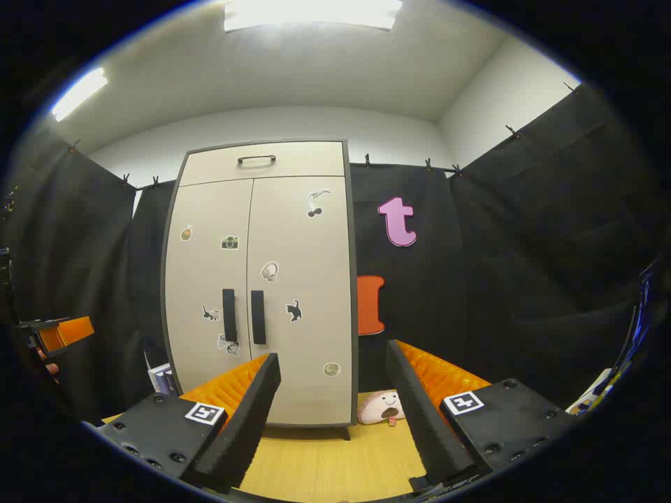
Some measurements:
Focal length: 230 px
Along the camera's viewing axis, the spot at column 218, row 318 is 531 millimetres out.
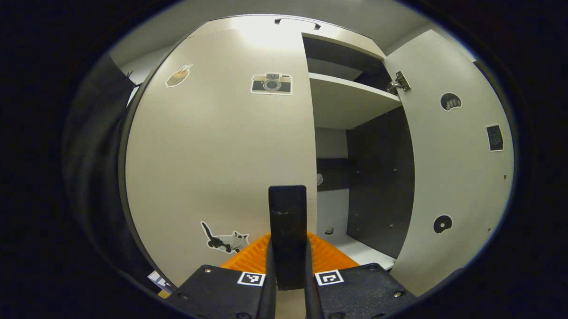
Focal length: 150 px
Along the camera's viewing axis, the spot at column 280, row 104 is 170 millimetres out.
